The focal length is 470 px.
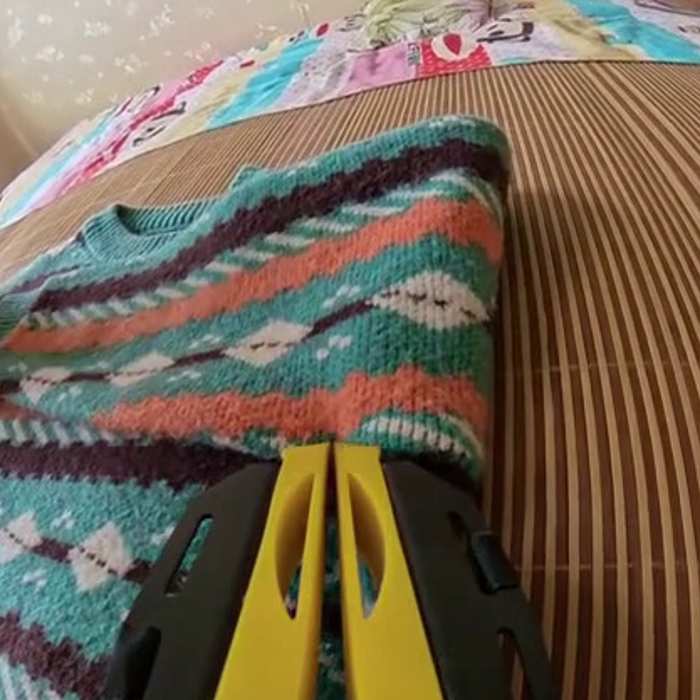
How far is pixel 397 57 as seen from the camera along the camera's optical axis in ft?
2.45

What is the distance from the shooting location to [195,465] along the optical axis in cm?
19.8

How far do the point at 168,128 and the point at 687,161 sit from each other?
86.5 centimetres

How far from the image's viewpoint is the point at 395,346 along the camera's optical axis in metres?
0.18

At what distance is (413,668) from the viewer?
6.0 cm

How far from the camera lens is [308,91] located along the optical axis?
71.7 centimetres

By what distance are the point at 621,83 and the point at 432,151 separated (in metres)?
0.39

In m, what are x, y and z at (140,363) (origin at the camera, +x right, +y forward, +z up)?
(-0.123, 0.262, -0.004)

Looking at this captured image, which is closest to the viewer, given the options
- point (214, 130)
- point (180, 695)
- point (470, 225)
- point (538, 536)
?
point (180, 695)

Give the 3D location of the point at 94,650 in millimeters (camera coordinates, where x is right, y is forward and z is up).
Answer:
(-104, 145, -116)

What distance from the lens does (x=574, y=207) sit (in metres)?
0.29

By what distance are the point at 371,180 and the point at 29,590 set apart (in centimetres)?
27.8

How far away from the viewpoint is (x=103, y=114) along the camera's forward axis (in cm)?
144.9

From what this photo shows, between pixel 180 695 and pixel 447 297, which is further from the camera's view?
pixel 447 297

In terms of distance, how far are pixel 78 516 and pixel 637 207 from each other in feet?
1.24

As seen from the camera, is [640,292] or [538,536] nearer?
[538,536]

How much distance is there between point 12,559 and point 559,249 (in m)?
0.35

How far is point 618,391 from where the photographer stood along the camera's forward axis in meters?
0.19

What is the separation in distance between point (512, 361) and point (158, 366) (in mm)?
185

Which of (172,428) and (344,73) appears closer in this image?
(172,428)

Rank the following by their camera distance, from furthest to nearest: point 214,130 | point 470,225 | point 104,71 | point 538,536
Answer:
point 104,71
point 214,130
point 470,225
point 538,536

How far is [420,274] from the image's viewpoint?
20.1cm

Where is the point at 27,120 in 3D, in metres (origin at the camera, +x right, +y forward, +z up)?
(-1.221, 1.524, 0.980)
